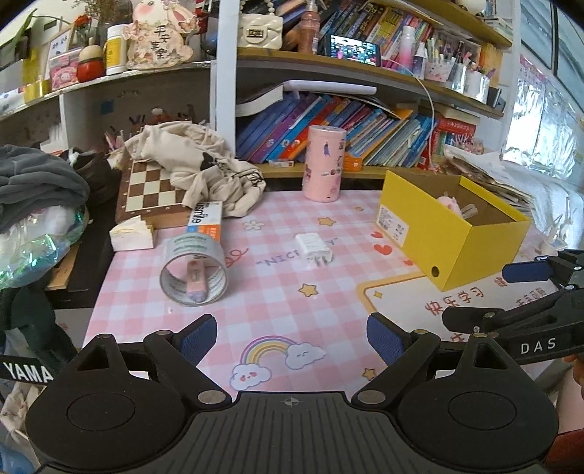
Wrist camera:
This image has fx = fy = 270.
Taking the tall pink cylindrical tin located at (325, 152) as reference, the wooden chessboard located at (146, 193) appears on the left side in the photo.
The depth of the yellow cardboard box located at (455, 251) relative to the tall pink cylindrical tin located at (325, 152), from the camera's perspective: closer.
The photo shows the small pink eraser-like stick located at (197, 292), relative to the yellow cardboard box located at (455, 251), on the left.
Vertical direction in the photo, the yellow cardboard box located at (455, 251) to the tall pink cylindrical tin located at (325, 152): up.
